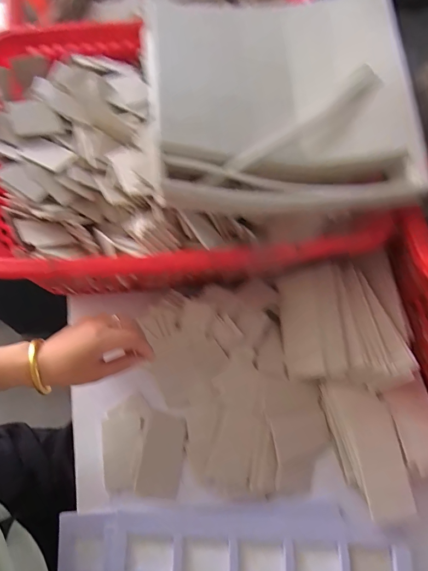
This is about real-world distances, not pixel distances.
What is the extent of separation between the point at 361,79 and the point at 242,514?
20.25 inches

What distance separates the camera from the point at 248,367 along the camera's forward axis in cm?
48.1

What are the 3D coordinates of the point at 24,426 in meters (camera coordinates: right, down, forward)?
(-0.289, 0.216, 0.510)

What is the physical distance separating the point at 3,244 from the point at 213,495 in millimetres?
400

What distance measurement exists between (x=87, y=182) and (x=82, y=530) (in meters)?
0.421

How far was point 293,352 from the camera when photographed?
1.652ft

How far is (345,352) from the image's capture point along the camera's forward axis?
477mm

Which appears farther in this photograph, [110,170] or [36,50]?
[36,50]

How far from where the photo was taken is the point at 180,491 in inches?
17.13

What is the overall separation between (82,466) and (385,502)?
378 millimetres

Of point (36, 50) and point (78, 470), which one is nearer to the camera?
point (78, 470)

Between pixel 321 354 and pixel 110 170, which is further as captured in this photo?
pixel 321 354

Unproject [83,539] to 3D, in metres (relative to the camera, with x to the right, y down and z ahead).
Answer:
(-0.159, 0.311, 0.400)

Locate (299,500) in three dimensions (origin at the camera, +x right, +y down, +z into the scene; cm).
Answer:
(10.6, 27.0, 44.2)

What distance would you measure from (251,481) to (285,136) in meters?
0.404

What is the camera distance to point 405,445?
46.0 centimetres

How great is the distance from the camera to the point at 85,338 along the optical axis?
14.58 inches

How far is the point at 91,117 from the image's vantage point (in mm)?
450

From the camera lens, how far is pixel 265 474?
0.454m

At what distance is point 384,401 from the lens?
0.476 m
